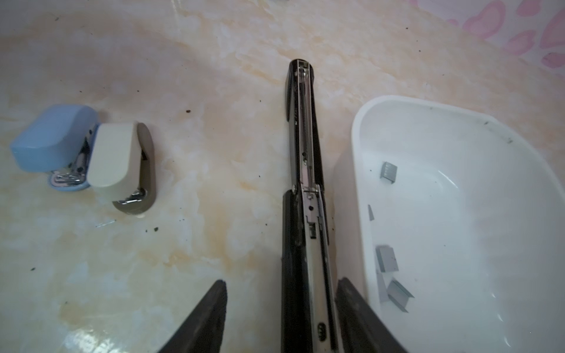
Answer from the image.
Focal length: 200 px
the spot at pixel <344, 100> distance from viewpoint (mm): 240
camera range to the spot at pixel <503, 264> (mm): 164
the spot at pixel <189, 159> camera distance (mm): 175
camera-to-spot at pixel <282, 132> distance (mm): 204
estimated 3D distance, the spot at pixel <364, 324> to the spot at pixel <189, 159> (mm): 166
farther target (the spot at pixel <99, 288>, the spot at pixel <420, 334>): spot at pixel <420, 334>
the spot at pixel <364, 324> observed depth (mm): 65
real distance the spot at pixel <282, 132> to the spot at pixel <344, 100> (mm): 95
